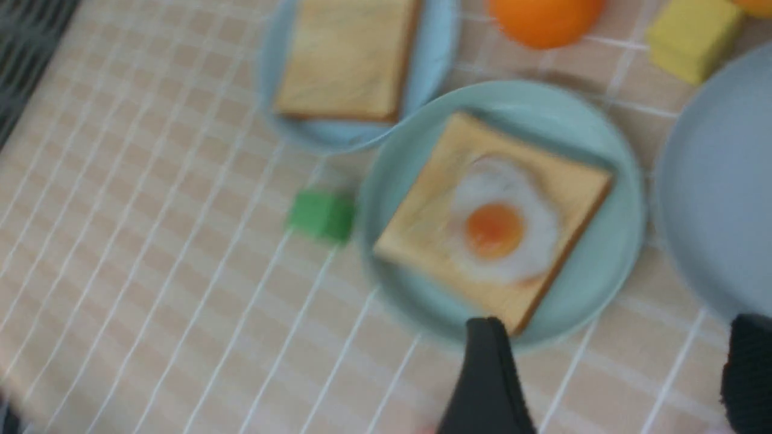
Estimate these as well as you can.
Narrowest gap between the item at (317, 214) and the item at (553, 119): 1.0 centimeters
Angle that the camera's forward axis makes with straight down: 31 degrees
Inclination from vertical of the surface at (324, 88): 87 degrees
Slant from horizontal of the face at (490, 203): 6 degrees
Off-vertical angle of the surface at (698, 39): 83 degrees
